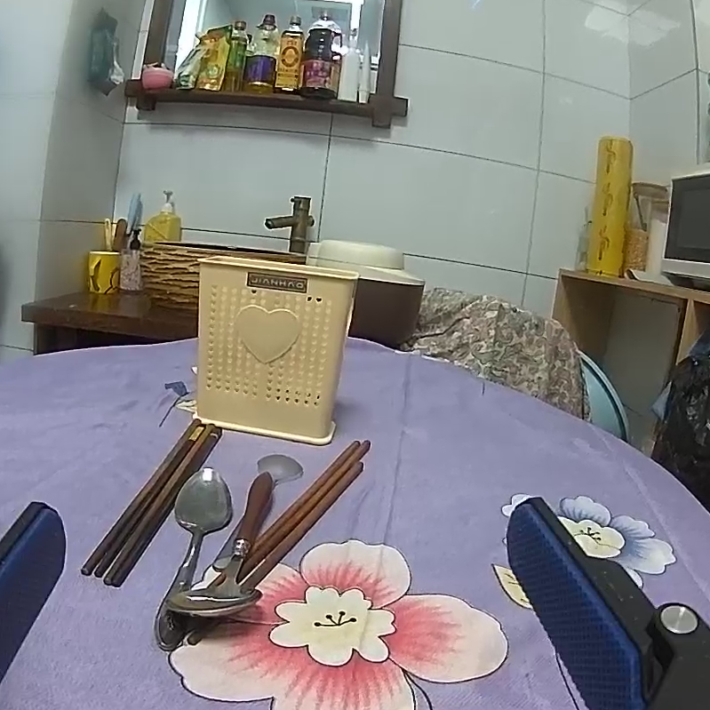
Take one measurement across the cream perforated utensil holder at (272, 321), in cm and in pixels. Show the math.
Real span ≈ 13.1 cm
Edge pixels: (199, 337), (341, 359)
Span in the image = √((341 − 199)² + (359 − 337)²) = 144 px
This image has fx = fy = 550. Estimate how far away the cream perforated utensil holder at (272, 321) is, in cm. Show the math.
Distance = focal length × real span / span in the image = 550 × 13.1 / 144 = 50.0 cm
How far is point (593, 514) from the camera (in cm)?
38.1
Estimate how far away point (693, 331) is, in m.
0.78
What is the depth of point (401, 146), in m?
1.40
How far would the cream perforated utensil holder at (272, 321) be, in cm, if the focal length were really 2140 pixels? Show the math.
Distance = focal length × real span / span in the image = 2140 × 13.1 / 144 = 194.7 cm
